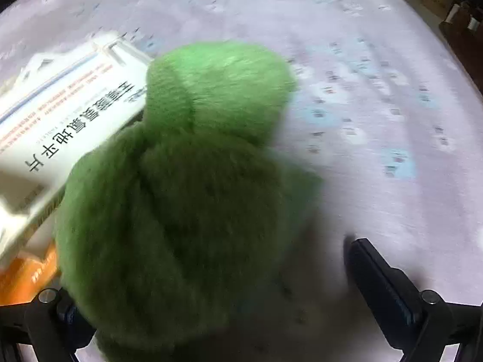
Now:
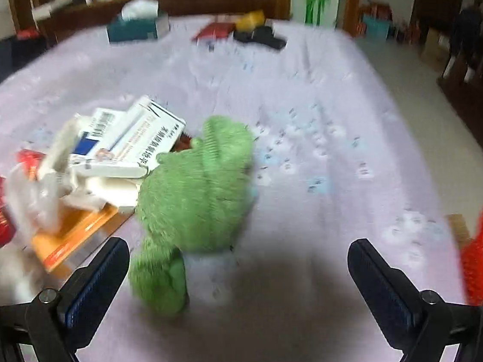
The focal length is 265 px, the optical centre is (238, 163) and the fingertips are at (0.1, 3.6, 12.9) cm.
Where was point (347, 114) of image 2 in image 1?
[403, 54]
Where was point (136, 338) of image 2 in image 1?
out of view
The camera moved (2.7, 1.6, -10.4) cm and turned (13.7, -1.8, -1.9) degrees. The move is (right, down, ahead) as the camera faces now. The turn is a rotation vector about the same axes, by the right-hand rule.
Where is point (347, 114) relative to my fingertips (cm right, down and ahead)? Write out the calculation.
In image 1: (403, 54)
Lens distortion: too large to triangulate
Depth by eye ~ 32.3 cm
Right of the camera ~ 14.3 cm
Down from the camera ~ -6.5 cm
From the fingertips = (right, down, depth) - fingertips = (14.3, -6.5, 32.3) - (0.1, 3.6, 12.9) = (14.2, -10.1, 19.4) cm
Would the fingertips close on that exact spot? no
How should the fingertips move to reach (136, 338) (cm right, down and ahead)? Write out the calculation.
In image 1: out of view, so can't triangulate
Depth by eye ~ 13.5 cm
Right of the camera ~ -6.6 cm
Down from the camera ~ 11.4 cm
From the fingertips = (right, down, depth) - fingertips = (-6.6, 11.4, 13.5) - (0.1, 3.6, 12.9) = (-6.7, 7.8, 0.6) cm
Would the fingertips close on that exact spot? no
